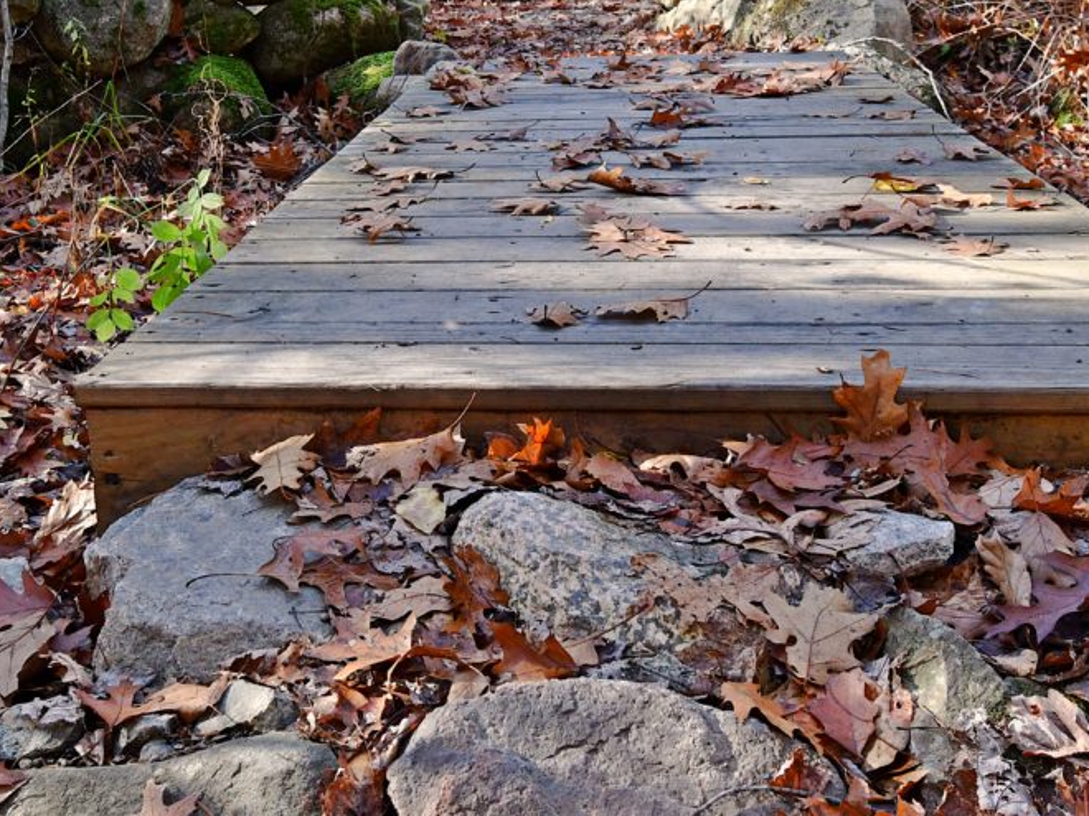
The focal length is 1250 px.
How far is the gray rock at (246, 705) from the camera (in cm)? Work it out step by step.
Edge pixels: (196, 725), (298, 713)
Physical span ≈ 16.2 cm
Span in the image = √((298 - 196)² + (725 - 713)²) = 103 px
Depth = focal length · physical span / span in the image = 1250 · 16.2 / 103 = 196.6 cm
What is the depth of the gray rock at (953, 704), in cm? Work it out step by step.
Edge pixels: (899, 607), (944, 777)
Physical span ≈ 26.4 cm
Span in the image = √((944 - 899)² + (777 - 607)²) = 176 px
Depth = focal length · physical span / span in the image = 1250 · 26.4 / 176 = 187.5 cm
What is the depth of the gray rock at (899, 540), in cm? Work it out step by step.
Edge pixels: (827, 537), (954, 552)
Physical span ≈ 21.9 cm
Span in the image = √((954 - 827)² + (552 - 537)²) = 128 px
Depth = focal length · physical span / span in the image = 1250 · 21.9 / 128 = 213.9 cm
